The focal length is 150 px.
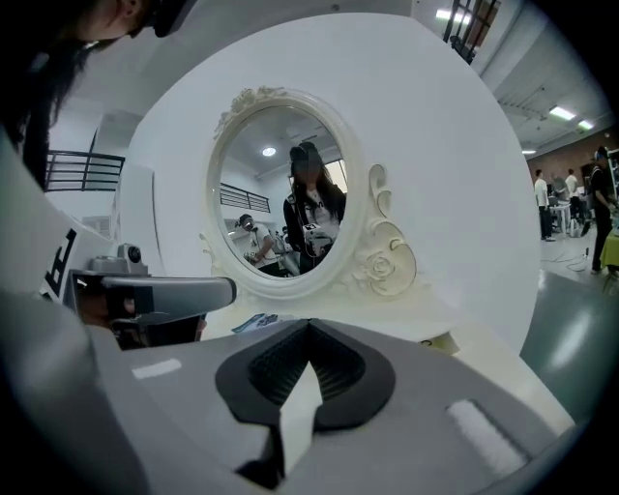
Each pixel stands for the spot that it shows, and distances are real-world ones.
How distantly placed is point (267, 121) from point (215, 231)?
1.338 ft

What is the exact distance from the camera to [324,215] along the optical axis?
14.54 inches

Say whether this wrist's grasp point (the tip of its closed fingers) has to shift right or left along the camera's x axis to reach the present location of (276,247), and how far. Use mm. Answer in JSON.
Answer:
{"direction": "left", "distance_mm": 96}

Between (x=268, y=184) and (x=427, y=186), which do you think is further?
(x=268, y=184)

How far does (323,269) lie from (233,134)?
21.52 inches

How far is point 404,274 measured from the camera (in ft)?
0.986

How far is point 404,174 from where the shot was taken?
27.9 centimetres

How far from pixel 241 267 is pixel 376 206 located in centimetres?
43.1

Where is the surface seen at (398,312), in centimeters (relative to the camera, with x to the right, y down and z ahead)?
(19.7, 14.9, 28.0)

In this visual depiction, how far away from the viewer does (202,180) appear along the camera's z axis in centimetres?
43.5

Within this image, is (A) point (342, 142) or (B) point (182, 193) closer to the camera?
(A) point (342, 142)

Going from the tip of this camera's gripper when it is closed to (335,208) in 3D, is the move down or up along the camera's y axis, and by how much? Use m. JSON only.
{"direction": "up", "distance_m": 0.148}

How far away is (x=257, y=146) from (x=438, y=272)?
62.6 centimetres

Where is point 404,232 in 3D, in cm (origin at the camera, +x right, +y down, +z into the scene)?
(21.2, -3.1, 29.6)

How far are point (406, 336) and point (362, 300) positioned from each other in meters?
0.153

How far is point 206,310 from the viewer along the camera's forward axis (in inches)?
3.69

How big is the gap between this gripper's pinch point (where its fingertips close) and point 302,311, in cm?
31.4

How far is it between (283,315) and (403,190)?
44.8 centimetres

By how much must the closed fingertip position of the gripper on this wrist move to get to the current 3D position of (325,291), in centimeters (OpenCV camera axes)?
(4.6, 6.5, 26.2)

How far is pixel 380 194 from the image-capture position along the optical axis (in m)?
0.296

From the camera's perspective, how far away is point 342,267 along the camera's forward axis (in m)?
0.340

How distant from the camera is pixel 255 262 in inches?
17.60

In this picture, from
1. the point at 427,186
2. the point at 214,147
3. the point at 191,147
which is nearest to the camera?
the point at 427,186

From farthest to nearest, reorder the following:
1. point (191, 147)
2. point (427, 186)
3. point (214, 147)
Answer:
point (191, 147) > point (214, 147) > point (427, 186)

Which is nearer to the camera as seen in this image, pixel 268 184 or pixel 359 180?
pixel 359 180

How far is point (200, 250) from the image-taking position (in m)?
0.505

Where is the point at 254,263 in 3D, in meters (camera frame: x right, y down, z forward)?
(-0.179, 0.055, 0.448)
